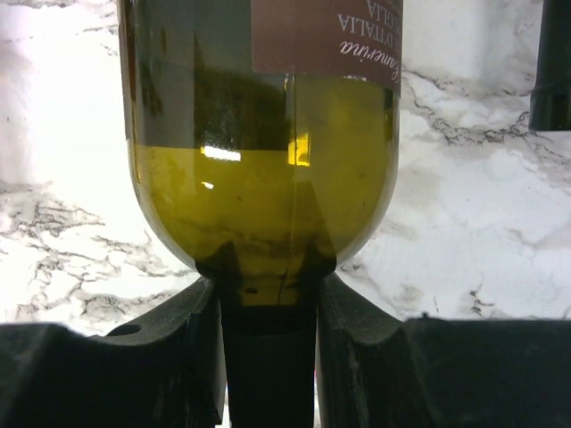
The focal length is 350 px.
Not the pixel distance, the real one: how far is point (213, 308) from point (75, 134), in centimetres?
Roughly 13.9cm.

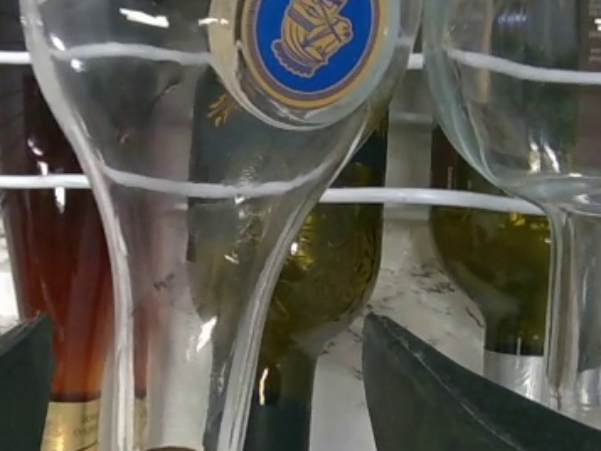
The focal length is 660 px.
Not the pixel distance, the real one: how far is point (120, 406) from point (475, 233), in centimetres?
Roughly 14.6cm.

